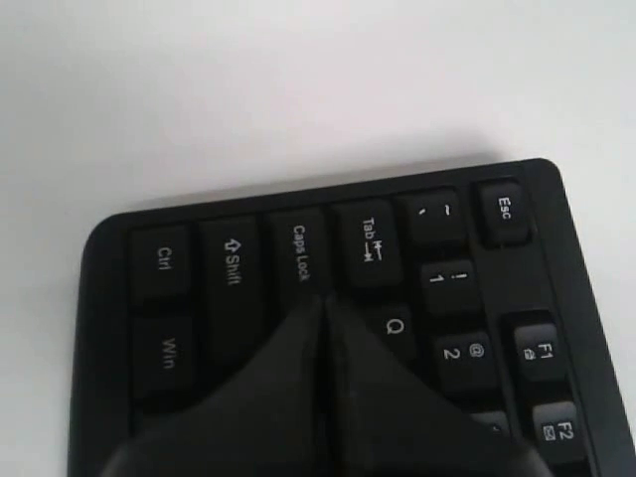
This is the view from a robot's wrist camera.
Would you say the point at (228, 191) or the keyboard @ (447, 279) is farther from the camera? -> Farther: the point at (228, 191)
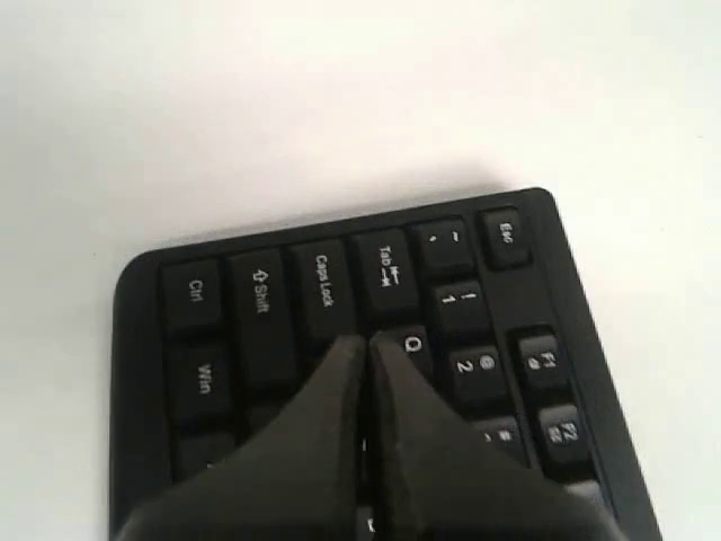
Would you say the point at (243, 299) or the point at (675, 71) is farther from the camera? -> Farther: the point at (675, 71)
